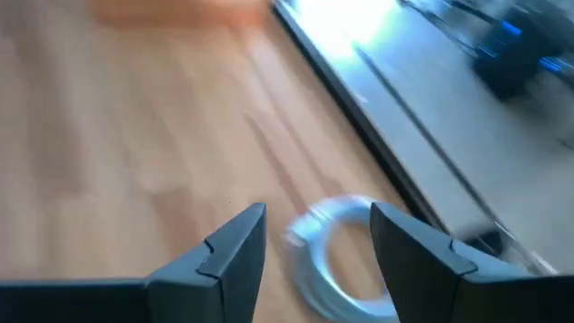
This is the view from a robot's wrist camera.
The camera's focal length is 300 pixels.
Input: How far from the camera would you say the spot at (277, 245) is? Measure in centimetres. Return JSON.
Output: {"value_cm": 30.3}
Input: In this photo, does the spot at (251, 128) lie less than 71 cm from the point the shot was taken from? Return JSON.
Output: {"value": true}
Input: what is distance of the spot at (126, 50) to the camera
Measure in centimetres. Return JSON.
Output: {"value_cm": 37.8}
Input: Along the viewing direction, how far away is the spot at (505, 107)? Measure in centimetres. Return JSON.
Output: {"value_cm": 232.9}
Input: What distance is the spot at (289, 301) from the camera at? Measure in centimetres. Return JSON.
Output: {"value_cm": 27.8}
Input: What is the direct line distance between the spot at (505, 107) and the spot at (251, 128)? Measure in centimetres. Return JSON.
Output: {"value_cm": 270.0}
